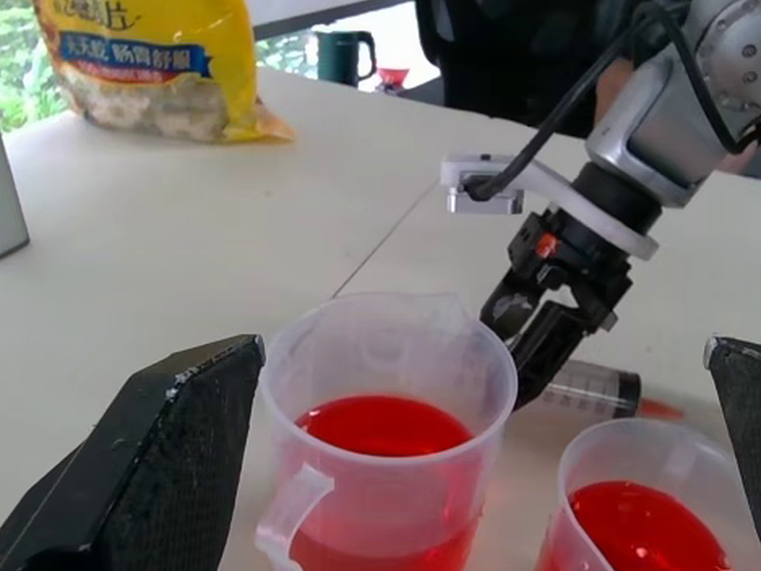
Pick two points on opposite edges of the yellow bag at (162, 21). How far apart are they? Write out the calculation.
Real size ≈ 17.5 cm
Endpoints: (51, 52), (241, 0)
Size in pixels = √((241 − 51)² + (52 − 0)²) = 197 px
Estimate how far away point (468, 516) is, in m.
0.238
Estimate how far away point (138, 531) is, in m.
0.062
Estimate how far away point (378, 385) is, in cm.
29.1
